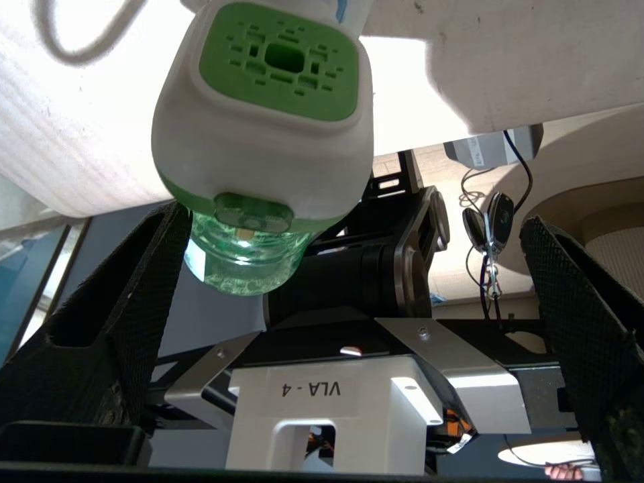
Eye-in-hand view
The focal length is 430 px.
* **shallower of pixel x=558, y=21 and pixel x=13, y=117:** pixel x=558, y=21
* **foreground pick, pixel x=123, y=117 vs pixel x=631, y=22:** pixel x=631, y=22
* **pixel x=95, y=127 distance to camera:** 297 mm
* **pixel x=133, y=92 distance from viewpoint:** 273 mm
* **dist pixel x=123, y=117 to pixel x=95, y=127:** 26 mm
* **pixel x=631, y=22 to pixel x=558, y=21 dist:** 28 mm
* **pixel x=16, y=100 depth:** 284 mm
